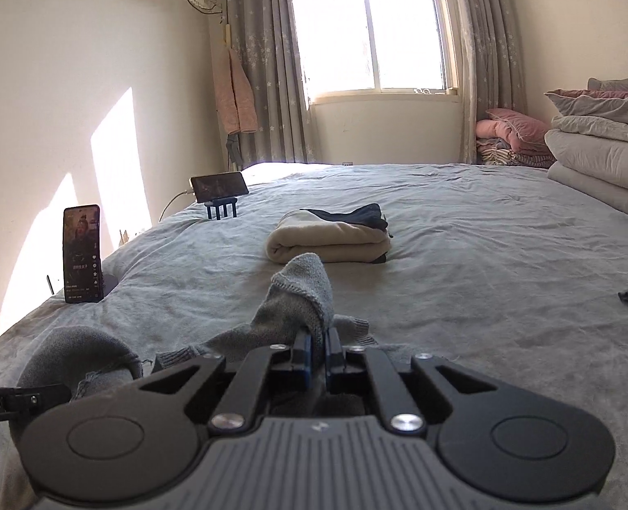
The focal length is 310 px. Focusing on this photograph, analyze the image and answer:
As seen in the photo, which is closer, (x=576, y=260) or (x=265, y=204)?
(x=576, y=260)

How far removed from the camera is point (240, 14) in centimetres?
194.0

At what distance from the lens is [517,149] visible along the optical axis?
1592 millimetres

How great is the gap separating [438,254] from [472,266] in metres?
0.061

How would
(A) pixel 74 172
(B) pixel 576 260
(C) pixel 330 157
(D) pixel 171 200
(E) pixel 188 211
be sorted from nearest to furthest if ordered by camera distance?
(B) pixel 576 260
(E) pixel 188 211
(A) pixel 74 172
(D) pixel 171 200
(C) pixel 330 157

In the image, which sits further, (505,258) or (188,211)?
(188,211)

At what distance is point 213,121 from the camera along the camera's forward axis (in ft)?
7.601

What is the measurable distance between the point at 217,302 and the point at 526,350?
0.370 meters

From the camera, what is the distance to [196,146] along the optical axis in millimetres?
2084

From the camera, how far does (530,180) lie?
3.347 feet

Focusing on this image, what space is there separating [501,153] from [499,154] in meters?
0.035

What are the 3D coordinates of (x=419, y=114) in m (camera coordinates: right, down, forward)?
(0.871, -1.162, 2.229)

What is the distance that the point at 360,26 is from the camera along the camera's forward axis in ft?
6.812

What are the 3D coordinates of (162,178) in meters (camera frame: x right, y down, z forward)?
(-0.943, -0.479, 1.702)

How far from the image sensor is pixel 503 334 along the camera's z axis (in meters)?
0.265

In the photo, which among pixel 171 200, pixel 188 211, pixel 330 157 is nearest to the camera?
pixel 188 211

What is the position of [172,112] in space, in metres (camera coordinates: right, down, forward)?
(-0.949, -0.961, 1.728)

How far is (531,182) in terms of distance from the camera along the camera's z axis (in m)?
0.985

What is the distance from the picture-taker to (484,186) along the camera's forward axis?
3.015ft

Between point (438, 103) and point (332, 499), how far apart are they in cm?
269.9

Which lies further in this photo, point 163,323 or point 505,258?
point 505,258

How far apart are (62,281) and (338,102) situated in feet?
7.474

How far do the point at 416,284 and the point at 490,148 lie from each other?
210.6 centimetres
